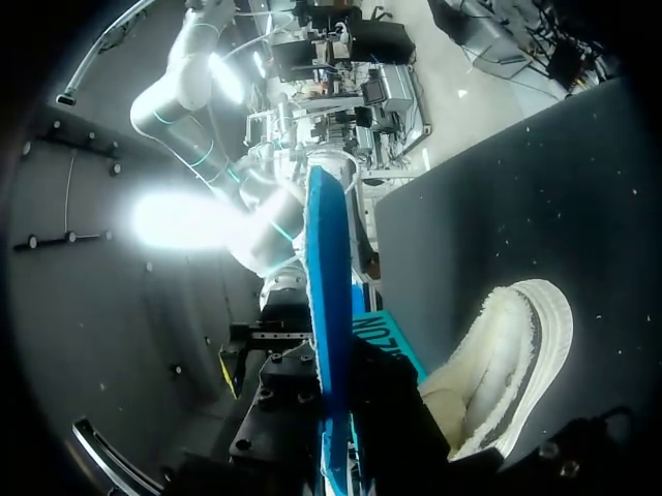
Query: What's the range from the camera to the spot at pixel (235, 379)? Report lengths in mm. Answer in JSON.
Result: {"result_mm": 142}
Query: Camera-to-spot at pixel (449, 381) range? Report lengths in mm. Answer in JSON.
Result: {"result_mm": 147}
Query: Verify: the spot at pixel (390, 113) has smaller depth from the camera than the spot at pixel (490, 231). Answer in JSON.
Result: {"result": false}
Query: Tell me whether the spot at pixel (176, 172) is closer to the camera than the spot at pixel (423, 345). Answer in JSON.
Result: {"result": false}
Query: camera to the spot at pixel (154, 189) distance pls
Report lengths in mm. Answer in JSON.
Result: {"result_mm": 2034}
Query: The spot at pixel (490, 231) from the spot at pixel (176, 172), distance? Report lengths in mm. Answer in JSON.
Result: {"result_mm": 3573}
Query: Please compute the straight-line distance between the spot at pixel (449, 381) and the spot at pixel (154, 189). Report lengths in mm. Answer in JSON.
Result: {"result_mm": 3225}
